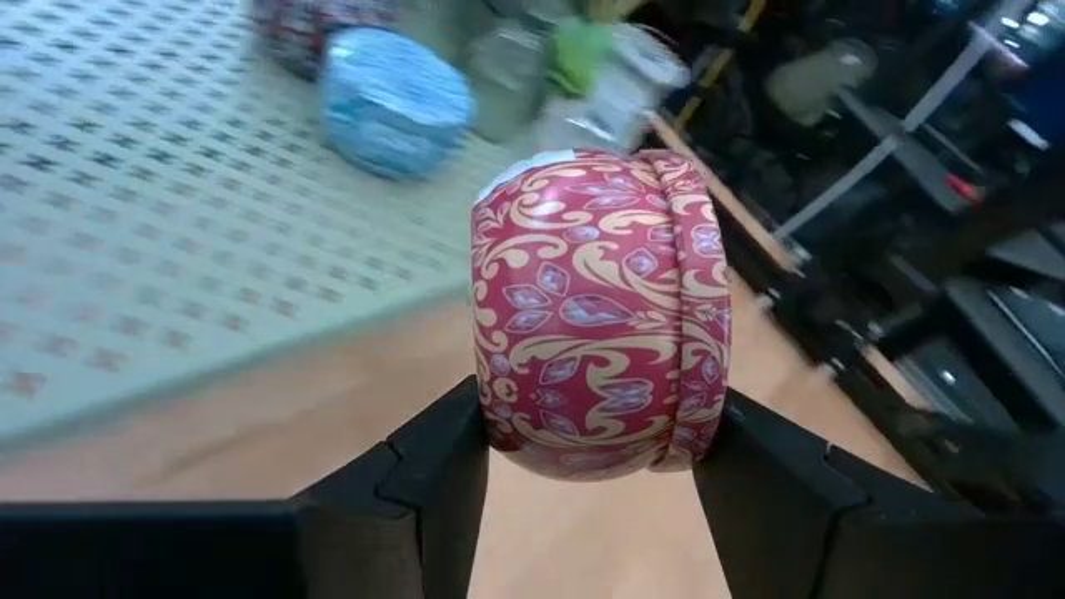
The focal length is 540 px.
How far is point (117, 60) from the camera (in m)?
0.206
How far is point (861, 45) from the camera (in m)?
2.487
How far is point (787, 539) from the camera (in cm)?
6.9
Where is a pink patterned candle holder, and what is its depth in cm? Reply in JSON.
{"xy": [601, 313], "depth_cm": 8.0}
